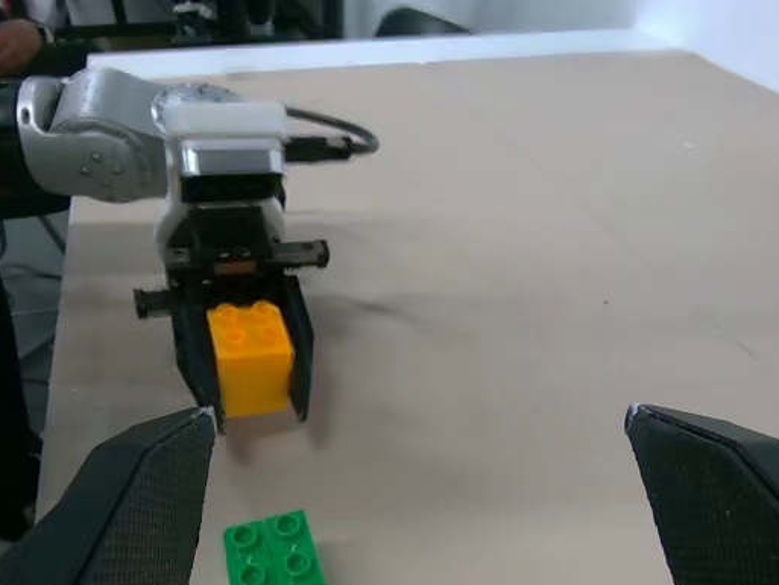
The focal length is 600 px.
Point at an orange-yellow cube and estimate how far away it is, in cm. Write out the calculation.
Position in the image: (252, 342)
Endpoints: (246, 308), (263, 413)
Apparent size = sqrt((263 - 246)^2 + (413 - 308)^2) = 106 px
Actual size ≈ 4.8 cm
Depth = focal length * actual size / apparent size = 600 * 4.8 / 106 = 27.2 cm
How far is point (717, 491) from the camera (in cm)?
7.7
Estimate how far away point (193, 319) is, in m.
0.269
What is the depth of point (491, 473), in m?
0.269
